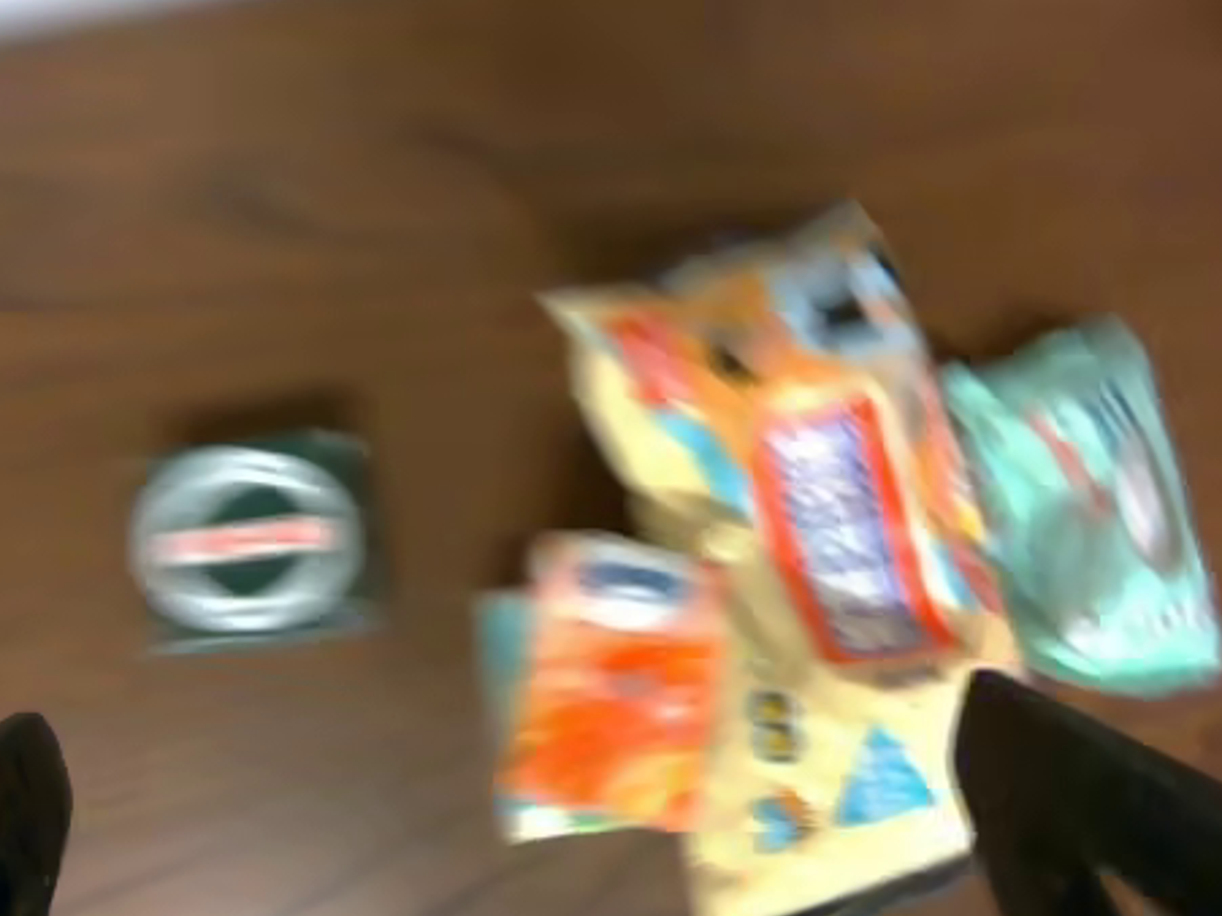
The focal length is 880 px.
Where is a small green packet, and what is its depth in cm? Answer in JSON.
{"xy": [1055, 410], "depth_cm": 28.6}
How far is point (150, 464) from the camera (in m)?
0.305
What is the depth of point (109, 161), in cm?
31.8
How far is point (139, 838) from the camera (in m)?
0.289
